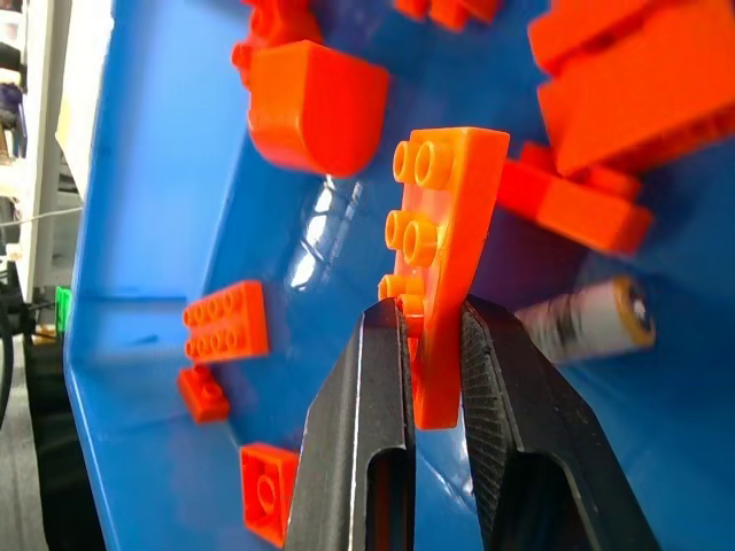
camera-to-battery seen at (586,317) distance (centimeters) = 9.2
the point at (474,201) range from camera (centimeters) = 8.6
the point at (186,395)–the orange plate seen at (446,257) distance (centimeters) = 18.6
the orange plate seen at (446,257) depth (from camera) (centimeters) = 8.9
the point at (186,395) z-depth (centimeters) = 22.9
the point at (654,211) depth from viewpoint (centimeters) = 8.7
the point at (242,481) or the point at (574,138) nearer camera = point at (574,138)
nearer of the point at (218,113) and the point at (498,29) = point at (498,29)
